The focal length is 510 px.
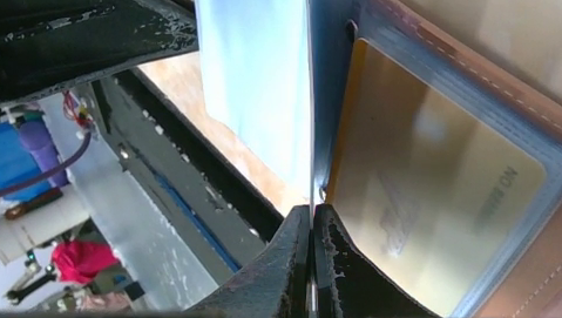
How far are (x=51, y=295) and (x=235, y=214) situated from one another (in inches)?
127.48

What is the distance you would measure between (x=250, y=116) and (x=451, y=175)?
91 mm

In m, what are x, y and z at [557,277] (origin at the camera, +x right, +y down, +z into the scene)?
(0.067, 0.029, 0.117)

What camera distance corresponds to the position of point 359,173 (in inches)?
6.30

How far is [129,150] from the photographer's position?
425 millimetres

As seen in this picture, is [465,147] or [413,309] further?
[465,147]

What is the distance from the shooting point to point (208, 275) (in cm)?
40.9

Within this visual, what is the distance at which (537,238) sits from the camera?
11.4cm

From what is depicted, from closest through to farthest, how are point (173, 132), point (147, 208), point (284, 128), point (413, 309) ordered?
point (413, 309)
point (284, 128)
point (173, 132)
point (147, 208)

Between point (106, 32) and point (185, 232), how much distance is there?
23.3 centimetres

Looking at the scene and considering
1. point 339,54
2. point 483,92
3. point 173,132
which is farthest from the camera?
point 173,132

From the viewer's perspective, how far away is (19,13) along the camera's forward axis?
181 millimetres

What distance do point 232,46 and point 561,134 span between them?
0.377 ft

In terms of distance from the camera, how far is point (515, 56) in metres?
0.101

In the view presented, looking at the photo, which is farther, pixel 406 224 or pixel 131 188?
pixel 131 188

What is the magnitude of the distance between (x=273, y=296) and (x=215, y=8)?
0.119 meters

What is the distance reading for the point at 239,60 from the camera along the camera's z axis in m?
0.180

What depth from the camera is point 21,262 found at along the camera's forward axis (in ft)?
9.824

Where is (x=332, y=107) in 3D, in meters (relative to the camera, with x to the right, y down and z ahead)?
(0.016, -0.016, 0.154)

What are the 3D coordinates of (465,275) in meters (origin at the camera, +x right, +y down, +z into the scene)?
(0.051, 0.032, 0.137)

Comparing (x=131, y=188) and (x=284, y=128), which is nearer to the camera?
(x=284, y=128)

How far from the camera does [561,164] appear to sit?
0.318 feet

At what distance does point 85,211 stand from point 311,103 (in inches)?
37.36
